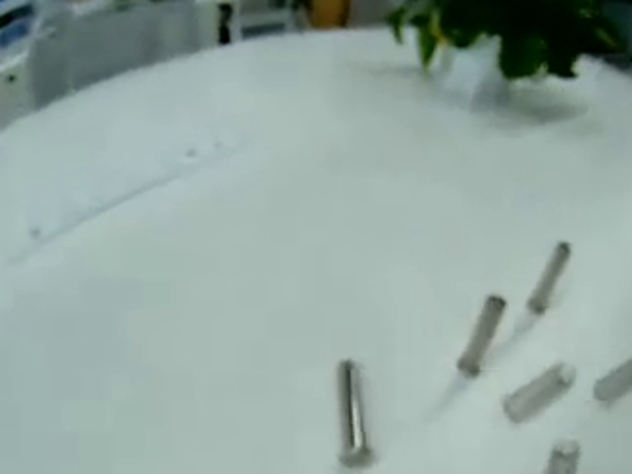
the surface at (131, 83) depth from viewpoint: 76 cm
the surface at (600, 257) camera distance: 31 cm
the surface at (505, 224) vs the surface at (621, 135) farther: the surface at (621, 135)
